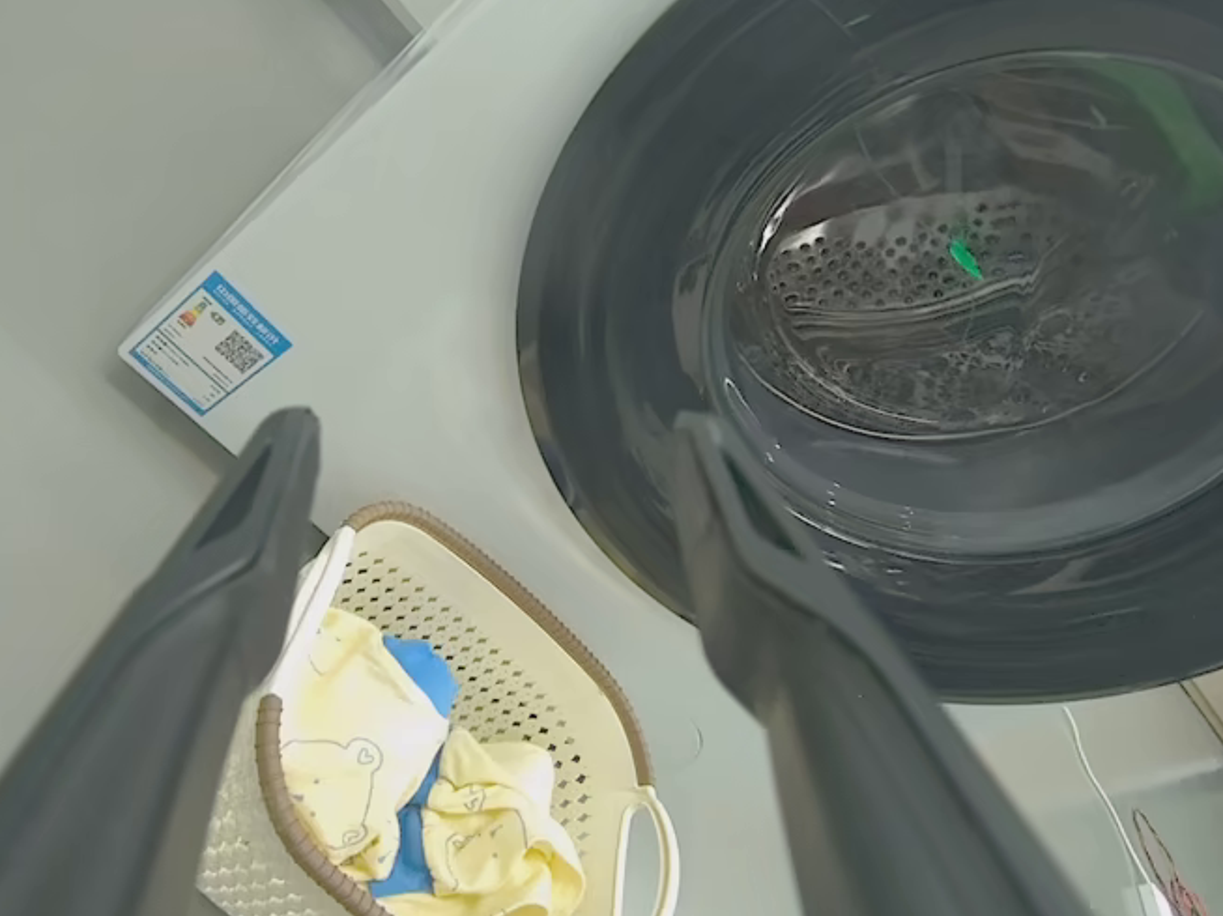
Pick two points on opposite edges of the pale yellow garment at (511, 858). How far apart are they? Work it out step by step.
True size ≈ 10.7 cm
Edges: (424, 822), (582, 889)
Size in pixels = √((582 − 424)² + (889 − 822)²) = 172 px
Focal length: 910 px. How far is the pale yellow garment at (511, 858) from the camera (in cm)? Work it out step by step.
Distance = focal length × true size / size in pixels = 910 × 10.7 / 172 = 56.6 cm
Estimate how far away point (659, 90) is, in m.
0.420
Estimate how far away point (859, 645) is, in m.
0.071
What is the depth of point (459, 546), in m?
0.604
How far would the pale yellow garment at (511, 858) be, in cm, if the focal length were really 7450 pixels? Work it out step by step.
Distance = focal length × true size / size in pixels = 7450 × 10.7 / 172 = 463.5 cm
